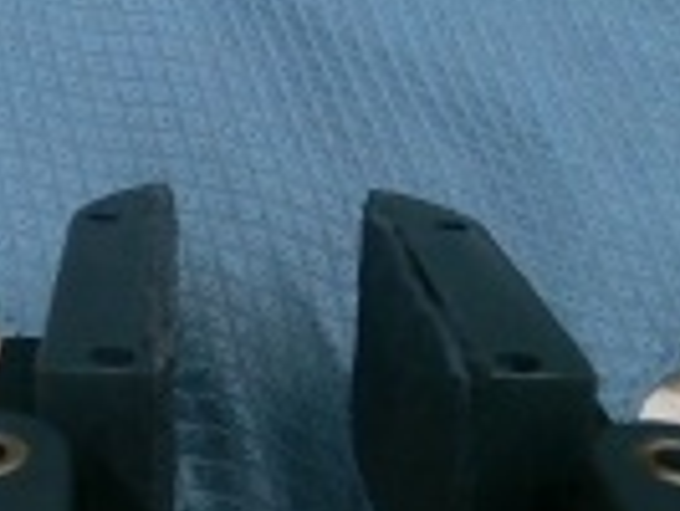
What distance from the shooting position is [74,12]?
13.2 cm

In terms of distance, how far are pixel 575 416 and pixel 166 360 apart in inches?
1.05

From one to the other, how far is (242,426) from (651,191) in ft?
0.197

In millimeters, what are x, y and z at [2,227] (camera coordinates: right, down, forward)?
(-36, -3, 114)

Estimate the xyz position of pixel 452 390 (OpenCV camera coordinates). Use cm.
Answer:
(0.7, 0.9, 7.5)

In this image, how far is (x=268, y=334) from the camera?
3.94 inches

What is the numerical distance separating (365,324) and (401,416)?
0.46 inches

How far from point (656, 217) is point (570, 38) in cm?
2.6

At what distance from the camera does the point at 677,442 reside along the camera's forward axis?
0.242 ft

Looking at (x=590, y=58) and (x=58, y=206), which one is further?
(x=590, y=58)

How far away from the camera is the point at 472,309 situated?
8.0cm

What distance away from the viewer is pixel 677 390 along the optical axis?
0.392 ft

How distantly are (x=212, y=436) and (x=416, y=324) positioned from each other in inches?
0.92

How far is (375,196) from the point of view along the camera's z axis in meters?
0.098

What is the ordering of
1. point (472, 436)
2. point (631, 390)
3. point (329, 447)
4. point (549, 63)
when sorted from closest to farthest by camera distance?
point (472, 436), point (329, 447), point (631, 390), point (549, 63)

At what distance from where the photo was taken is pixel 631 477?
70 mm

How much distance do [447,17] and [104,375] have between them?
0.083 m

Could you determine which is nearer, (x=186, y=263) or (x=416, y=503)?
(x=416, y=503)

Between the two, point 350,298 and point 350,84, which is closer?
point 350,298

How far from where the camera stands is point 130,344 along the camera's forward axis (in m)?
0.073

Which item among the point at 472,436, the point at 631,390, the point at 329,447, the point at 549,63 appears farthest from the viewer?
the point at 549,63

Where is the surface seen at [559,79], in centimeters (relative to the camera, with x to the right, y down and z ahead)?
(2.6, -2.1, 13.7)

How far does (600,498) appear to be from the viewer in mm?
69
